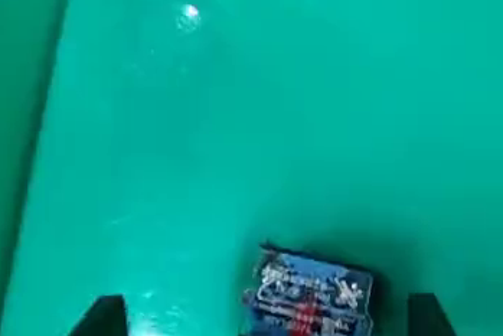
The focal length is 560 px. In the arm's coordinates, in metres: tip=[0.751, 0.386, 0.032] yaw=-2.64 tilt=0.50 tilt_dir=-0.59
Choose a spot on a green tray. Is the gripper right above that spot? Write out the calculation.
Green tray: at (418, 25)
Where the gripper would land: (272, 306)
Gap right in the picture ≈ 0.046 m
Gap up in the picture ≈ 0.091 m
Picture right, in the arm's axes = (cos(yaw), sin(yaw)) = (cos(-2.64), sin(-2.64)) = (-0.877, -0.481)
Picture up, in the arm's axes = (-sin(yaw), cos(yaw)) = (0.481, -0.877)
Move = gap right * picture right + gap up * picture up = 0.046 * (-0.877, -0.481) + 0.091 * (0.481, -0.877) = (0.003, -0.102) m
Goal = tip + move = (0.751, 0.386) + (0.003, -0.102) = (0.754, 0.284) m
Length of the move = sqrt(0.003^2 + (-0.102)^2) = 0.102 m
Lined up (within 0.02 m)? 0.102 >= 0.02, so no
